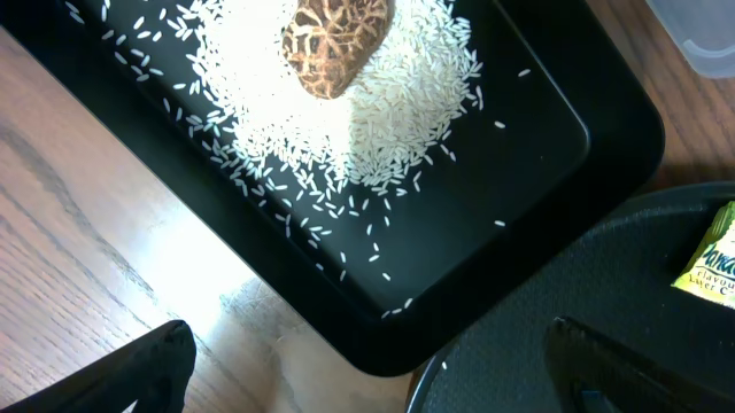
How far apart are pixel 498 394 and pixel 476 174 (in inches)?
5.71

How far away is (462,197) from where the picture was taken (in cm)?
21.1

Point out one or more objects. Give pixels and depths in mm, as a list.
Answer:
- shallow black tray [551, 115]: 204 mm

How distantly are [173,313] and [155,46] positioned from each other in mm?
149

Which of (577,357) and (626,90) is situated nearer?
(577,357)

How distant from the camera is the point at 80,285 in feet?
0.702

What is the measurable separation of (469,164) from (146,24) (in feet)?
0.593

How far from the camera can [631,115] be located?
6.98 inches

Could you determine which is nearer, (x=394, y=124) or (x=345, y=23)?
(x=345, y=23)

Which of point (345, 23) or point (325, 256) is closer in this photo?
point (345, 23)

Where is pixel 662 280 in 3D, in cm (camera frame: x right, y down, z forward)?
(18.1, 4.6, 22.9)

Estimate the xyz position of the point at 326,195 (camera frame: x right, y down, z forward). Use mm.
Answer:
(-24, -6, 206)

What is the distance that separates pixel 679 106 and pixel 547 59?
3.41 inches

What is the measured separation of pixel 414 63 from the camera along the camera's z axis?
0.193 meters

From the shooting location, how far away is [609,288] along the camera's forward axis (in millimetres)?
228

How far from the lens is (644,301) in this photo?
0.760ft

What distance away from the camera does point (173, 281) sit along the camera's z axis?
21.7 centimetres

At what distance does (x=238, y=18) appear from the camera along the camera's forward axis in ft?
0.605
